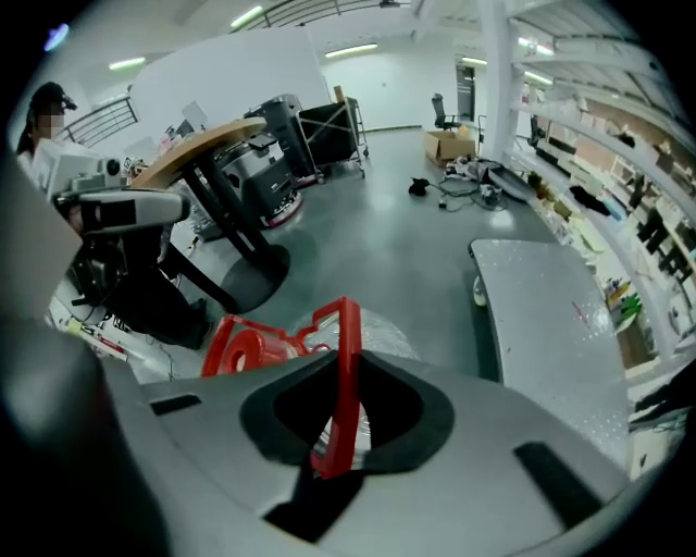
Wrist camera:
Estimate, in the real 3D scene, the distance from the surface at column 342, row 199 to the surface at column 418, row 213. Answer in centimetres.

The segment joining the surface at column 342, row 199 and the surface at column 418, row 213 has a length of 68.7 centimetres.

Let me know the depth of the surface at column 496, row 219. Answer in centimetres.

Along the camera's viewing axis, the surface at column 496, row 219 is 83.7 centimetres out.

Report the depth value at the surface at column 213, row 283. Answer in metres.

The range from the camera to the surface at column 213, row 283 is 0.810 metres.

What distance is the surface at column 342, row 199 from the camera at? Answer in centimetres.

Seen from the camera, the surface at column 342, row 199 lies at a depth of 138.8 centimetres.

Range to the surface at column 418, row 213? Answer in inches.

The distance from the camera to the surface at column 418, row 213 is 40.7 inches.

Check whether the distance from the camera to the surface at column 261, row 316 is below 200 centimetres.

Yep

